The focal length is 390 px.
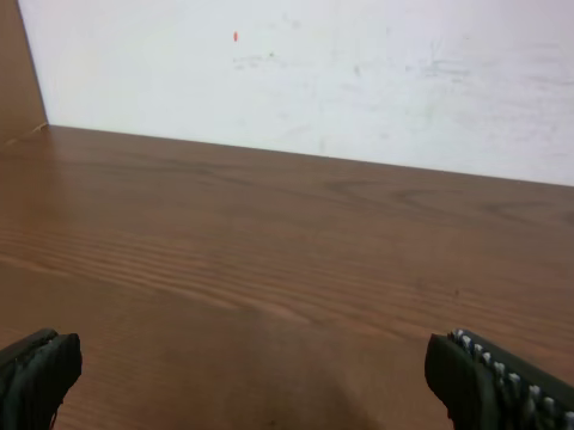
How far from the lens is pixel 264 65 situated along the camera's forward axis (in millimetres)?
564

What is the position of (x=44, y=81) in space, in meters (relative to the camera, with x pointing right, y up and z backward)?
(-0.411, 0.226, -0.623)

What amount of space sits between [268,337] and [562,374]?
0.219m

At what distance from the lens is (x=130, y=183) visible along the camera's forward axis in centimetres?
50.2

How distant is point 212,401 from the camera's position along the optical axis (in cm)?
25.5

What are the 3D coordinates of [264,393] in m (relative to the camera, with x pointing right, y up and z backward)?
(-0.016, -0.122, -0.264)

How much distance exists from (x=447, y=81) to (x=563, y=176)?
223 mm

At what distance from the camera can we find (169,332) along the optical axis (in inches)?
11.82

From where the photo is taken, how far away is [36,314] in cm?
30.1

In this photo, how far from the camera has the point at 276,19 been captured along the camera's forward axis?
1.741ft

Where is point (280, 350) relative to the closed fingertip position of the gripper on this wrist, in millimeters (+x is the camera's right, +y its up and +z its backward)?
(3, -70, -201)

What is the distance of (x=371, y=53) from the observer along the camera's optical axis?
0.537 metres

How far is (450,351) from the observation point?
87 mm

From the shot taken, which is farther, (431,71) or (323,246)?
(431,71)

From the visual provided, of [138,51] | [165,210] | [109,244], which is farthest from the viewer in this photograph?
[138,51]

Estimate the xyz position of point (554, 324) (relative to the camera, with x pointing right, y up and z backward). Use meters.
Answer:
(0.225, -0.093, -0.346)

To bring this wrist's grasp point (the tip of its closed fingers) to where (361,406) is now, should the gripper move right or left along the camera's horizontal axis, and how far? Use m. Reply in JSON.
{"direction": "right", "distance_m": 0.058}

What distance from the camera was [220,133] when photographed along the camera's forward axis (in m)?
0.626

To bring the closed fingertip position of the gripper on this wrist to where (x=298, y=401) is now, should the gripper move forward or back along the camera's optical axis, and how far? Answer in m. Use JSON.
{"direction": "forward", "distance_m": 0.167}

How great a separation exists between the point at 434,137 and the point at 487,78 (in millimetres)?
99

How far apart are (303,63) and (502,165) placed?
0.326 meters

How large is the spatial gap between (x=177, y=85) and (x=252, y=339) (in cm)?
44.4

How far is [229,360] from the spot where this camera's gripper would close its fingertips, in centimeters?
20.6

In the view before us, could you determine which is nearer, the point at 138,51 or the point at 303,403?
the point at 303,403

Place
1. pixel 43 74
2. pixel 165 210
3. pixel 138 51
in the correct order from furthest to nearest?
pixel 43 74 > pixel 138 51 > pixel 165 210

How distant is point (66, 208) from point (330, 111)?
0.385 metres
